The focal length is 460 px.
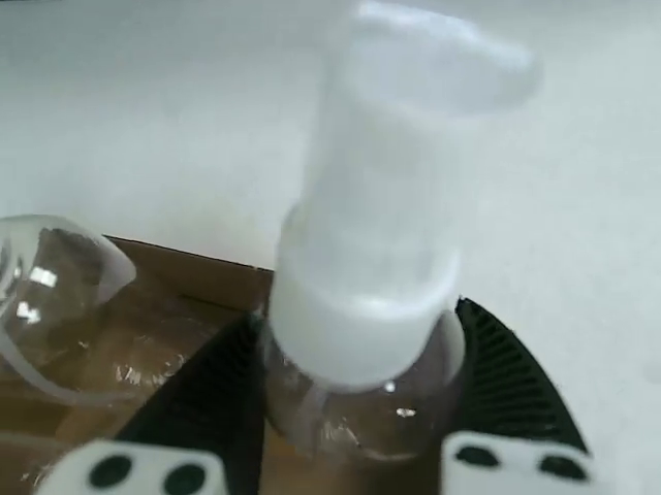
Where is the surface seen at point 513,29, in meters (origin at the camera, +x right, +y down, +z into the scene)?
(0.082, -0.102, 0.219)

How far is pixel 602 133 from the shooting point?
0.19m

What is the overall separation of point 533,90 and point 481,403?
0.17 m

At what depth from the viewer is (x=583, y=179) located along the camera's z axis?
0.19 metres

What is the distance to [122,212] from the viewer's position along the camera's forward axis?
19.8 centimetres

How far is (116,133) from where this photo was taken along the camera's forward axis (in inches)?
8.45

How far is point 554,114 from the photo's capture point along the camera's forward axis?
0.20m

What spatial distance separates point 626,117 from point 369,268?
13.4 centimetres

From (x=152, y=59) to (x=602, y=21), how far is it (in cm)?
21.5

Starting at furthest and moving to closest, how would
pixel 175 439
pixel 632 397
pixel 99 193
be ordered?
1. pixel 99 193
2. pixel 632 397
3. pixel 175 439

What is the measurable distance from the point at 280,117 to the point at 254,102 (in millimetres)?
15

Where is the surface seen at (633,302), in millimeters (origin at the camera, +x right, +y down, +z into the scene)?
(105, 20, 166)

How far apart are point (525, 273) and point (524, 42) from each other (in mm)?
114

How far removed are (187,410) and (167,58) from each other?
19.9 cm

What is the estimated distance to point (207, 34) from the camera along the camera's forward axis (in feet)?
0.77

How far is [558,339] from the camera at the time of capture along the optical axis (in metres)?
0.16

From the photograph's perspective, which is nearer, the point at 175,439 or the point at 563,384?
the point at 175,439

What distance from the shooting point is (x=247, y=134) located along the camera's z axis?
0.686ft

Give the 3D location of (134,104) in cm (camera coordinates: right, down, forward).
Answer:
(-9.7, -6.8, 22.1)

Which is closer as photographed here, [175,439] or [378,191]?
[175,439]

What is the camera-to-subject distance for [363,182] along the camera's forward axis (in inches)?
6.66

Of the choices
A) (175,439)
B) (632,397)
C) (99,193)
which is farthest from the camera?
(99,193)
